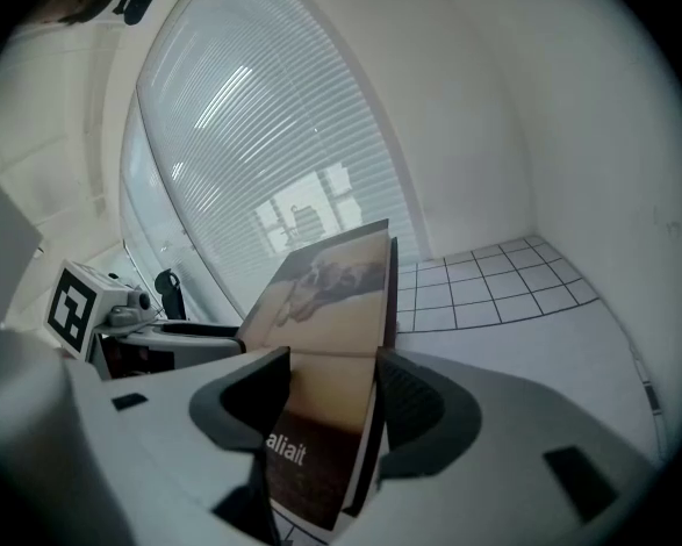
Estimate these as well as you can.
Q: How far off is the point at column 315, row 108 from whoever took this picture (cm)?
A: 32.5 cm
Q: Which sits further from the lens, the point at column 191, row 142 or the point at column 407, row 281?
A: The point at column 191, row 142
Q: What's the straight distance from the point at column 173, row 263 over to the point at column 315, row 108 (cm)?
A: 150.2 cm
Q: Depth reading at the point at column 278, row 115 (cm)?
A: 35.4 cm
